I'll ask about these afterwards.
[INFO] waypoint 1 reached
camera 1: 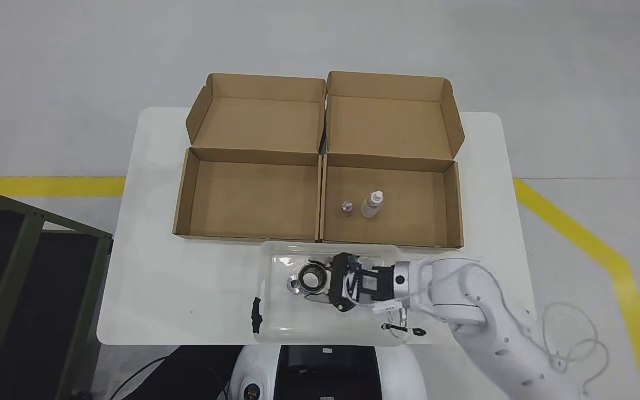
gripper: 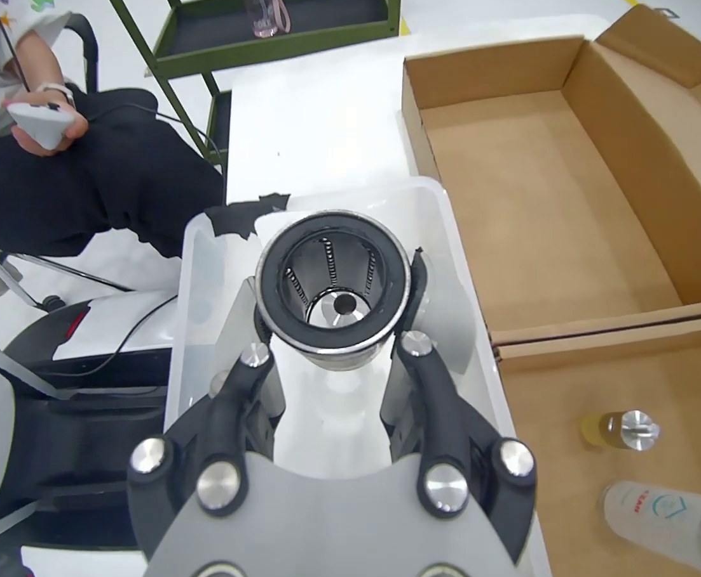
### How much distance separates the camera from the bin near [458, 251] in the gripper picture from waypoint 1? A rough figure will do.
19 centimetres

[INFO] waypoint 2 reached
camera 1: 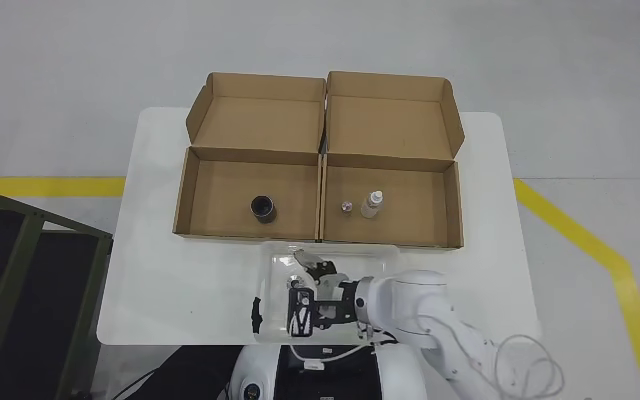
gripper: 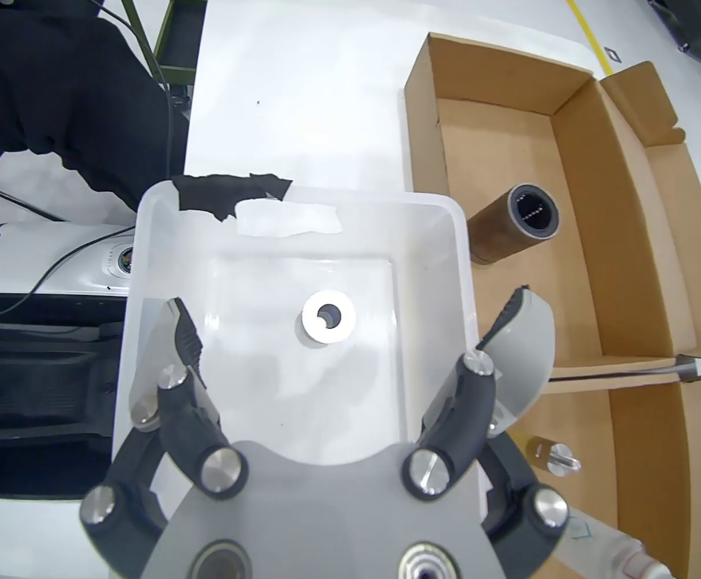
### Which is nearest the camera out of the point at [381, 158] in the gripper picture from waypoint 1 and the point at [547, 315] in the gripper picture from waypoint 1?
the point at [547, 315] in the gripper picture from waypoint 1

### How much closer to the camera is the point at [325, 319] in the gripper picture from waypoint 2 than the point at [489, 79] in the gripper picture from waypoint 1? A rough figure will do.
13 centimetres

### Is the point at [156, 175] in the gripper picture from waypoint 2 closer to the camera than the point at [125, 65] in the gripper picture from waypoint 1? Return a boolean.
true

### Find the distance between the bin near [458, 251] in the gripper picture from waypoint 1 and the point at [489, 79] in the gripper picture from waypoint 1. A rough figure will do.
28 centimetres

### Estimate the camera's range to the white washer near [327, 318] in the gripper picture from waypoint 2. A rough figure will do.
20 centimetres

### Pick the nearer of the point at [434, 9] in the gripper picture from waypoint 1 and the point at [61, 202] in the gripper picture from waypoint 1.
the point at [61, 202] in the gripper picture from waypoint 1

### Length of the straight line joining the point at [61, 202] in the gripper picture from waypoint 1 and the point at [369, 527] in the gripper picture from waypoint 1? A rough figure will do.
56 centimetres

